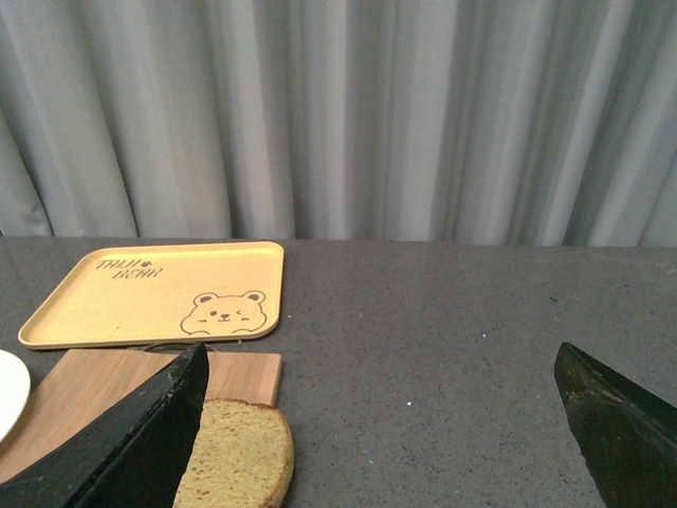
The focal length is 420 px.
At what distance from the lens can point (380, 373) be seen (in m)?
0.455

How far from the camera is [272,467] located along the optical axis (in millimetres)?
326

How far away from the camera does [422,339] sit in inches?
19.84

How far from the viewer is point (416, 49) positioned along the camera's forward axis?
0.592 metres

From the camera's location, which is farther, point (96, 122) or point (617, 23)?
point (96, 122)

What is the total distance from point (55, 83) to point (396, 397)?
2.030 feet

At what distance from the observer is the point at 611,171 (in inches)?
26.22

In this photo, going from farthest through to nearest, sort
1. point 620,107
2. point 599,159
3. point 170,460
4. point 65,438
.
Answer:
point 599,159, point 620,107, point 65,438, point 170,460

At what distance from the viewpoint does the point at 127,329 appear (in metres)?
0.519

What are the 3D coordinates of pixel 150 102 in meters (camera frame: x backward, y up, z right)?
(-0.615, 0.231, -0.277)

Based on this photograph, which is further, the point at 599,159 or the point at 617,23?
the point at 599,159

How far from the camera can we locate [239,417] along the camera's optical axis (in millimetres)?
366

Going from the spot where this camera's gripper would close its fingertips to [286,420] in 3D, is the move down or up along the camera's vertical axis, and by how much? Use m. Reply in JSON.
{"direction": "down", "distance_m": 0.119}

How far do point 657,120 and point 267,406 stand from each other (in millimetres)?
654

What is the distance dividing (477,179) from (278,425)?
52.8 centimetres

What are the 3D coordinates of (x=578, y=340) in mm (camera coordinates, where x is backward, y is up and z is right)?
(-504, -98, 288)

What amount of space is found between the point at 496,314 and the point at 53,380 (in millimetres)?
516

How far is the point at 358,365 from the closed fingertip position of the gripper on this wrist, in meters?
0.377

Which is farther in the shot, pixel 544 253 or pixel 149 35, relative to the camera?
pixel 544 253

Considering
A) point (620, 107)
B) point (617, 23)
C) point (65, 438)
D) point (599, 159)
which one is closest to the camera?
point (65, 438)

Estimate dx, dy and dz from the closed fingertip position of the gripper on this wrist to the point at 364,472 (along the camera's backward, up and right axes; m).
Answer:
(-0.256, -0.159, 0.014)

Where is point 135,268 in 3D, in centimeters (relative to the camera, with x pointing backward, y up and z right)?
(-64.5, -1.4, -31.2)

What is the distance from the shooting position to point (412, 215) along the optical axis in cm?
72.2

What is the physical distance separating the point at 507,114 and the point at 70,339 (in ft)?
2.187

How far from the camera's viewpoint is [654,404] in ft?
0.250

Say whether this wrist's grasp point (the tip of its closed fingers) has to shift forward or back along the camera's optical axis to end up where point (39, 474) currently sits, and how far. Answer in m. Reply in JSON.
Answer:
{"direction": "back", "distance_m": 0.039}

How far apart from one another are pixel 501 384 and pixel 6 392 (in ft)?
1.625
